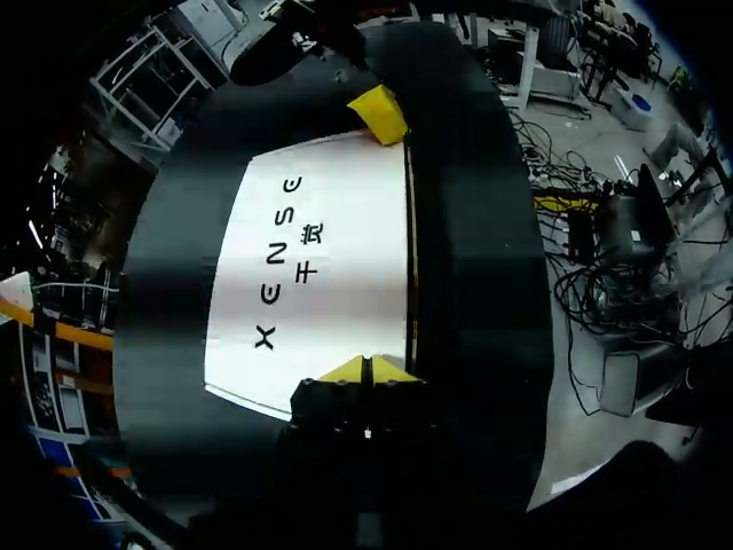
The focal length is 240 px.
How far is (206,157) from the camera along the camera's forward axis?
295 mm

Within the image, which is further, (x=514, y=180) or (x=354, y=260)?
(x=514, y=180)

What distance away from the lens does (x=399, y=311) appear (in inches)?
4.47

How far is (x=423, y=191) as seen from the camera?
17.2 centimetres

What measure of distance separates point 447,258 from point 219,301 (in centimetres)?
15.8

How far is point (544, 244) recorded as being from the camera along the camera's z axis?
28.69 inches

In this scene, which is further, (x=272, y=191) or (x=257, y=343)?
(x=272, y=191)

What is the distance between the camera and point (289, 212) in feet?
0.484

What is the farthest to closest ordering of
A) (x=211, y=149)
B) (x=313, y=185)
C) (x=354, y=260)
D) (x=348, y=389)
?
(x=211, y=149)
(x=313, y=185)
(x=354, y=260)
(x=348, y=389)

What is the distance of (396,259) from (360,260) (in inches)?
0.75

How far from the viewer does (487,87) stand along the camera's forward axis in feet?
0.631

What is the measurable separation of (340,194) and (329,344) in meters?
0.087

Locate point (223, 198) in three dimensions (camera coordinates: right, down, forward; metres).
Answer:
(-0.169, -0.082, 0.238)

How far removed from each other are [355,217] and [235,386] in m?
0.129

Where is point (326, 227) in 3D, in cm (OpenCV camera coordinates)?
(-2.4, -2.4, 13.6)

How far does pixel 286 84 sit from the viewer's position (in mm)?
301

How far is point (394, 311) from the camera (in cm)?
11.4

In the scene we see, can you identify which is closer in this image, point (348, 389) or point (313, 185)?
point (348, 389)

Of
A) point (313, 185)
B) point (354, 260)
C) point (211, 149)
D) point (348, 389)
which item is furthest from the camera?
point (211, 149)

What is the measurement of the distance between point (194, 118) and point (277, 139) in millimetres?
479

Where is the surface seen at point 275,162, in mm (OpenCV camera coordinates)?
(-74, -85, 169)

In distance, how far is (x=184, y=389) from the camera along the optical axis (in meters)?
0.181

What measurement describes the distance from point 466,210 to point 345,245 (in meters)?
0.091
